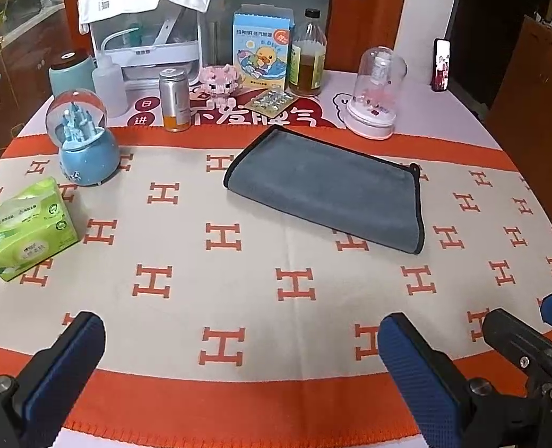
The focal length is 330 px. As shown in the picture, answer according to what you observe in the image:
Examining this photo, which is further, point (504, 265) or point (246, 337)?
point (504, 265)

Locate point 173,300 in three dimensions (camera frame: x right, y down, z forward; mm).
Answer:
(-118, 90, 360)

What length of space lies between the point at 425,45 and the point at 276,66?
1.569ft

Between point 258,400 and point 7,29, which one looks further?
point 7,29

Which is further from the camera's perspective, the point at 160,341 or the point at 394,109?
the point at 394,109

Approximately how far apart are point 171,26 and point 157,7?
0.174 feet

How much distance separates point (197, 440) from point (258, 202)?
0.323m

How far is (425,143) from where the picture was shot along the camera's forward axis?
62.6cm

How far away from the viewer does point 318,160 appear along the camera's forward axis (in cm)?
53.1

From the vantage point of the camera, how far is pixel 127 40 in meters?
0.581

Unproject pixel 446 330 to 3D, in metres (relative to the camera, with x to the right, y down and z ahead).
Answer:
(0.225, 0.136, 0.368)

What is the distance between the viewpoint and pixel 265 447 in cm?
26.7

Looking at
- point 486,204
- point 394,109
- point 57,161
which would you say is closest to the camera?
point 57,161

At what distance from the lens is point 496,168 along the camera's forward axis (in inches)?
24.20

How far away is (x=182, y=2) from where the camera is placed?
0.492 m

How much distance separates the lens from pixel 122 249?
0.394 metres

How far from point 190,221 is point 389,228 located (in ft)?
0.900

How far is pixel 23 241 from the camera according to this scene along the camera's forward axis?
0.319m

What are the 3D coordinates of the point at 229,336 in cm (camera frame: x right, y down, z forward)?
(-5.0, 12.3, 34.1)

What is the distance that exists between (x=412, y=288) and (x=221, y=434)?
0.294 meters

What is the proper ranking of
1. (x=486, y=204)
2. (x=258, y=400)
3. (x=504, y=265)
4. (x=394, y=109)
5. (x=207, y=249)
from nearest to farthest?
(x=258, y=400)
(x=207, y=249)
(x=504, y=265)
(x=486, y=204)
(x=394, y=109)

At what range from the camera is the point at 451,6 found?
2.185ft

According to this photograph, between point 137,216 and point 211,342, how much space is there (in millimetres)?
212
